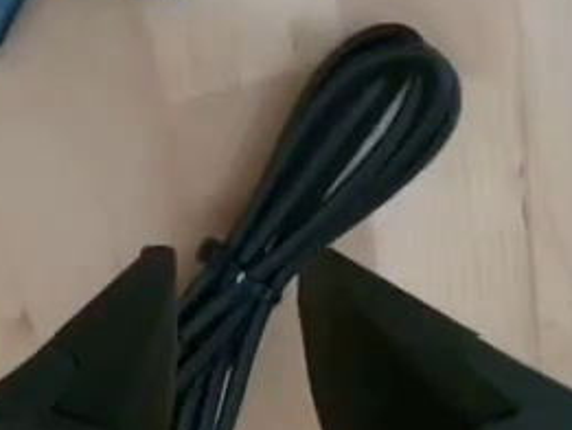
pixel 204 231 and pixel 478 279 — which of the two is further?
pixel 478 279

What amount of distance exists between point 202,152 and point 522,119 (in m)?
0.09

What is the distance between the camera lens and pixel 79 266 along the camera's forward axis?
0.18 m

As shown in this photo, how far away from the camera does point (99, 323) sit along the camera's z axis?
0.08m

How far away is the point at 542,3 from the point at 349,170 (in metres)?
0.07

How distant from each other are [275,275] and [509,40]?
3.42 inches

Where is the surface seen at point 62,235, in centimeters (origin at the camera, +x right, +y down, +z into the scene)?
(-5.6, 0.5, 17.1)

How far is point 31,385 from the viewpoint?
62 mm

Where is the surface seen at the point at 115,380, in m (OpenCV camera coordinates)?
(-0.016, 0.015, 0.064)

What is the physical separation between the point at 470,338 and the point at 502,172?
138 mm

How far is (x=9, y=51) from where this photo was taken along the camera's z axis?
0.15 metres

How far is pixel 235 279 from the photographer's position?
0.18m

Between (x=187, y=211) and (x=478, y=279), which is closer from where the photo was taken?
(x=187, y=211)

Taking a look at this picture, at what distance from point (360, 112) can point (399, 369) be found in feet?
0.34

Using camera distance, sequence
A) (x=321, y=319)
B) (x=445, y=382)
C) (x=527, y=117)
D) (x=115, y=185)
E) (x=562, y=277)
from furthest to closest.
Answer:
1. (x=562, y=277)
2. (x=527, y=117)
3. (x=115, y=185)
4. (x=321, y=319)
5. (x=445, y=382)

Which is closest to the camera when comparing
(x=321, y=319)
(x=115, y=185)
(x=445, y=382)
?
(x=445, y=382)

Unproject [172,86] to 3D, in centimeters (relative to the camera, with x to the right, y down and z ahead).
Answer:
(-2.8, -3.1, 16.7)

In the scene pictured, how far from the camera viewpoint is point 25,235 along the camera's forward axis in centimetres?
16.8

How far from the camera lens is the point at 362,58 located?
0.17 meters

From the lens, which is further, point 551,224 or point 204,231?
point 551,224

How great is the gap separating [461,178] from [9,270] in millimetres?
124

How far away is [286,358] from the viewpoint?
20.7 cm

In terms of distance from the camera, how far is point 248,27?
0.553 ft
